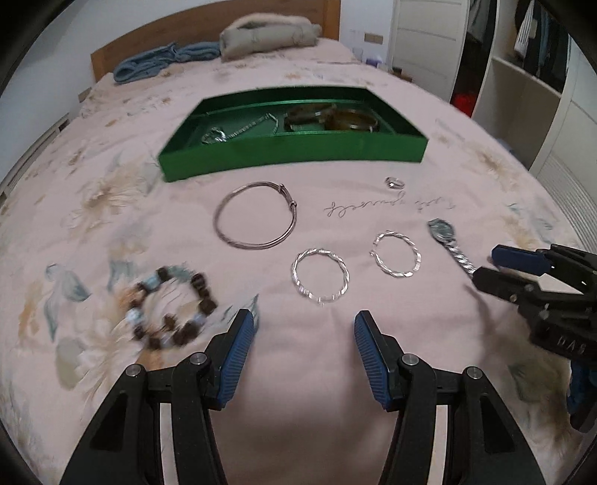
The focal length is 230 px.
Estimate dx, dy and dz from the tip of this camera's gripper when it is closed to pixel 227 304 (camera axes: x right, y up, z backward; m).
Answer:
(-0.047, 0.004, -0.003)

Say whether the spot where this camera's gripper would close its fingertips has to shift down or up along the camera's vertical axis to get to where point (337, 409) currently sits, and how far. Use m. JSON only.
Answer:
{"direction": "down", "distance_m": 0.047}

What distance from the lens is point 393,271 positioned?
15.0 centimetres

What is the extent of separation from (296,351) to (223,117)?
1.168 ft

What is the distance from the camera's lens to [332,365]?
0.115 m

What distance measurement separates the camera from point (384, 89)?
45.8 cm

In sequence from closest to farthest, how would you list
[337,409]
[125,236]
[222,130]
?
1. [337,409]
2. [125,236]
3. [222,130]

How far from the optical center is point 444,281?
146mm

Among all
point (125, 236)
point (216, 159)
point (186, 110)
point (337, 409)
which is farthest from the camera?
point (186, 110)

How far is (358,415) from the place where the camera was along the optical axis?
0.322 feet

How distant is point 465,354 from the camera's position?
0.375 feet

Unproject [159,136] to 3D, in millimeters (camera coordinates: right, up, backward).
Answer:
(-232, 189, -281)

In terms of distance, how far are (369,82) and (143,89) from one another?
3.407 ft

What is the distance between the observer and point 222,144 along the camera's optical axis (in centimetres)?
19.3

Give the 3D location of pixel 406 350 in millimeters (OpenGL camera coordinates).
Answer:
(61, -58, -119)

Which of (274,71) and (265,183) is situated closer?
(265,183)

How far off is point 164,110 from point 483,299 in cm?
63.1

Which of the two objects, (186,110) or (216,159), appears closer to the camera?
(216,159)

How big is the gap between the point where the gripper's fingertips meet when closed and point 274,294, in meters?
0.022

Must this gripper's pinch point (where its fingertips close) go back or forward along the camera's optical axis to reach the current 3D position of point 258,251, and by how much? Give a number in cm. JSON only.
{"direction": "forward", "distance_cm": 2.7}

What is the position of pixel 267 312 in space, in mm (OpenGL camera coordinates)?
(-21, -34, -132)

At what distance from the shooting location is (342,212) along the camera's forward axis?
18.1 centimetres

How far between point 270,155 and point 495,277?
0.220 meters

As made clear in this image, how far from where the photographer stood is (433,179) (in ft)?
0.704

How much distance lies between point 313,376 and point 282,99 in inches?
15.96

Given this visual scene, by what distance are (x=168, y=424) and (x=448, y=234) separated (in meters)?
0.246
